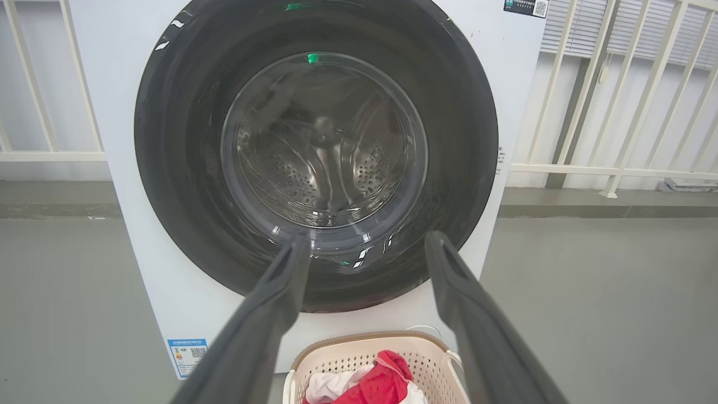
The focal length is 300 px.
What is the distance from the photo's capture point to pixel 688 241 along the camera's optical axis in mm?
1221

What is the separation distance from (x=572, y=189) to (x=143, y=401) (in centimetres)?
194.3

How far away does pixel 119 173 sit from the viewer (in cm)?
39.4

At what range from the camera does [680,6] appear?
1.102 meters

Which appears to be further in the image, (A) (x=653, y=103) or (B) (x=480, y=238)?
(A) (x=653, y=103)

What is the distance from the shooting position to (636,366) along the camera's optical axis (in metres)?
0.655

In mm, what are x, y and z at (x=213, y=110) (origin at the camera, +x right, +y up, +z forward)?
(-181, 114, 368)

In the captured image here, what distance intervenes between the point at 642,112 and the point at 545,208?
2.167ft

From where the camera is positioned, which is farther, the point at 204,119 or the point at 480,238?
the point at 480,238

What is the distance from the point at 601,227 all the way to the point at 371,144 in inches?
54.19

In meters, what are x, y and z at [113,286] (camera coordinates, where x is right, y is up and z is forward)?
(-0.675, -0.232, 0.815)

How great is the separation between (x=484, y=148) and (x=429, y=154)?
7.6 cm

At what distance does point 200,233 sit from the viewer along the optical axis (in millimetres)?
415

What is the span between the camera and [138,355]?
0.633 metres

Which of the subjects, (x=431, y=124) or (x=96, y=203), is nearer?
(x=431, y=124)

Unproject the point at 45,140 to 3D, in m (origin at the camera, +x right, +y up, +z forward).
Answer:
(-1.163, 0.228, 1.063)

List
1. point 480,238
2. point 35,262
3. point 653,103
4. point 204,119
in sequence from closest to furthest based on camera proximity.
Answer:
1. point 204,119
2. point 480,238
3. point 35,262
4. point 653,103

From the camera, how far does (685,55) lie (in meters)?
1.247

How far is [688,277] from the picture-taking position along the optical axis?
38.35 inches

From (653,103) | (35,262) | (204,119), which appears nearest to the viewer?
(204,119)

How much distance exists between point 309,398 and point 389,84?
20.15 inches

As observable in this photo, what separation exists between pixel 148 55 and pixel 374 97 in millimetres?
277

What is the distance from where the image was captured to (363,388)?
0.461m
